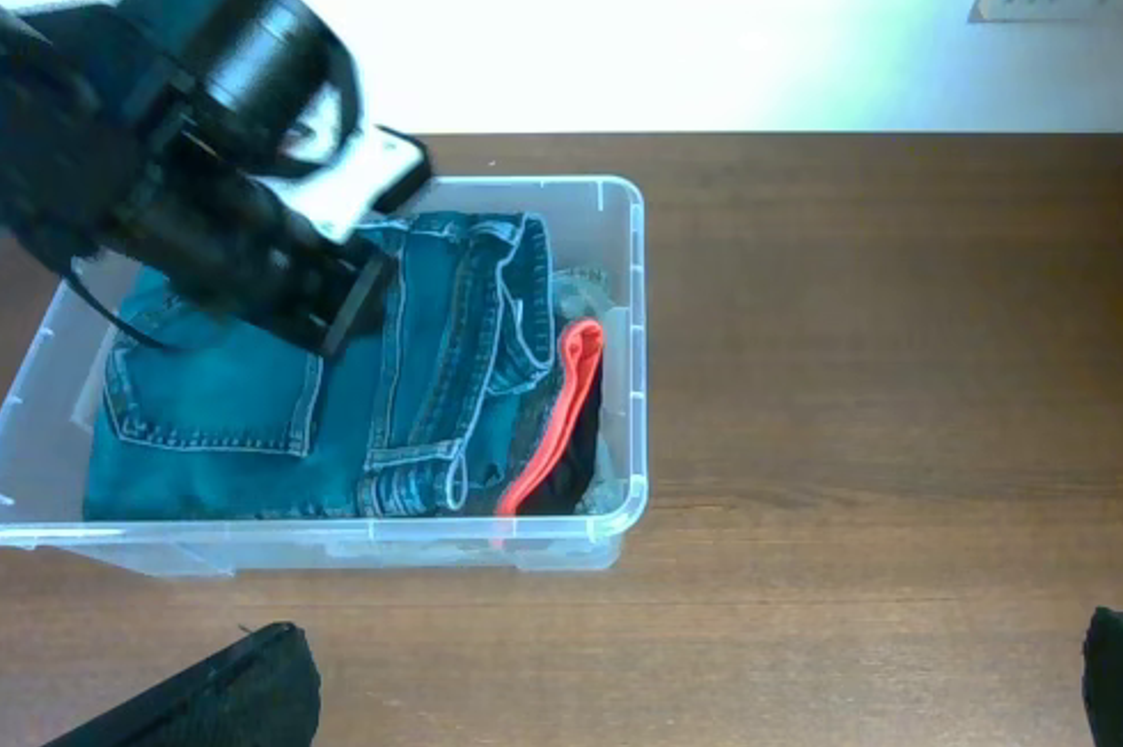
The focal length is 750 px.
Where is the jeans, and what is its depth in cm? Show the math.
Location: (260, 431)
Opposite edges: (106, 371), (553, 362)
Span in pixels = √((553 - 106)² + (371 - 362)²) = 447 px
True span ≈ 29.6 cm
Depth = focal length · true span / span in pixels = 750 · 29.6 / 447 = 49.7 cm
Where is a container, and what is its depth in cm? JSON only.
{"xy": [17, 509], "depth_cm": 43.7}
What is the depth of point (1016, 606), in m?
0.540
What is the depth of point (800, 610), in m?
0.532
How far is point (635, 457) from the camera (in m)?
0.439
